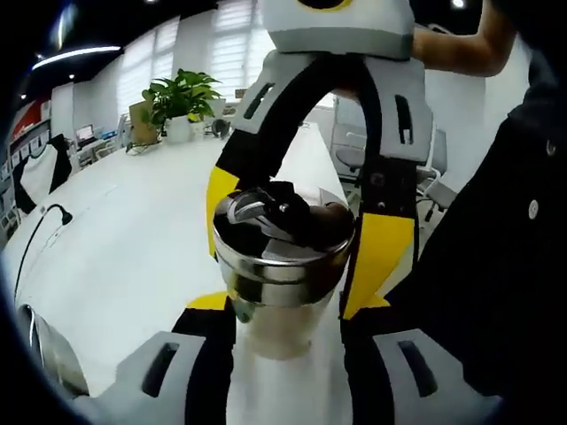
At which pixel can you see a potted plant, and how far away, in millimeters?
(182, 102), 600 millimeters

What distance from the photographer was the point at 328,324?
0.459 ft

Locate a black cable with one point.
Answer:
(66, 216)

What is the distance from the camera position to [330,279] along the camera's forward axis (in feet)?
0.221

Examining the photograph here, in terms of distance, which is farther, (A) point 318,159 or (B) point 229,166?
(A) point 318,159

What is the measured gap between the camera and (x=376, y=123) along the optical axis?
0.213ft

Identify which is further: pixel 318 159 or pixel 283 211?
pixel 318 159

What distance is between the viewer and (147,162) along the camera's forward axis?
1.601ft

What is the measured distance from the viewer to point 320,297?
0.072 metres

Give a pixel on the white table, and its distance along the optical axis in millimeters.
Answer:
[133,257], 171 millimeters

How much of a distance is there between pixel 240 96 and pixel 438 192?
195.3cm

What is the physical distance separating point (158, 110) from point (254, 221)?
2.949 feet

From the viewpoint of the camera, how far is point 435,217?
1.706 m

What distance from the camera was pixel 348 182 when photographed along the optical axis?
7.055 feet

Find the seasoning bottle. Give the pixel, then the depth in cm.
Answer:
[283, 266], 5.6 cm

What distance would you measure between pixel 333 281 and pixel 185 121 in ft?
2.856

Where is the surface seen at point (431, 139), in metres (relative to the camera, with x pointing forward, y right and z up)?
(0.056, 0.058, 0.029)

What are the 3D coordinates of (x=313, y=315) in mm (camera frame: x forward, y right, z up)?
(80, 11, -51)

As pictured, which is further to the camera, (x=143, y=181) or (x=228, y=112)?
(x=228, y=112)

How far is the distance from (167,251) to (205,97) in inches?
30.98

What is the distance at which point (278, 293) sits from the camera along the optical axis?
0.209 ft
